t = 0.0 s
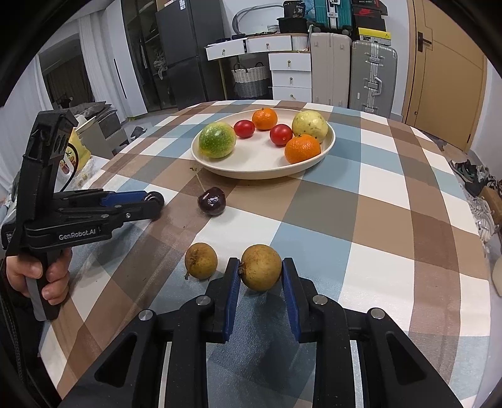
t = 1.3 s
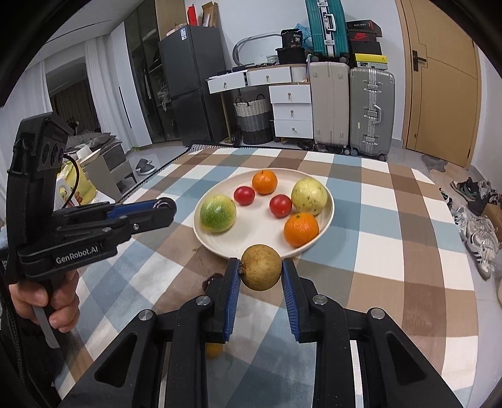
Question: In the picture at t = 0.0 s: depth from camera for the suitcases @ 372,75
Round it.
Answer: 107 cm

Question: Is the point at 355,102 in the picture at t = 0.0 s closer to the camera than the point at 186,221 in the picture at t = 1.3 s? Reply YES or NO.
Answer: NO

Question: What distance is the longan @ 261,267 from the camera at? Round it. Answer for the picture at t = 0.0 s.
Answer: 11 cm

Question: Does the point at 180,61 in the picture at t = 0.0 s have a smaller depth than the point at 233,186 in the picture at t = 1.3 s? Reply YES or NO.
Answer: NO

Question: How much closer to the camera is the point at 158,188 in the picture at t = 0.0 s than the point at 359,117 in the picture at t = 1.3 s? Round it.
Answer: 109 cm

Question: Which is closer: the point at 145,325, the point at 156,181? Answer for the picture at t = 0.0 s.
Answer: the point at 145,325

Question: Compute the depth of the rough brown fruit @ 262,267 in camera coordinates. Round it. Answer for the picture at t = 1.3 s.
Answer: 12 cm

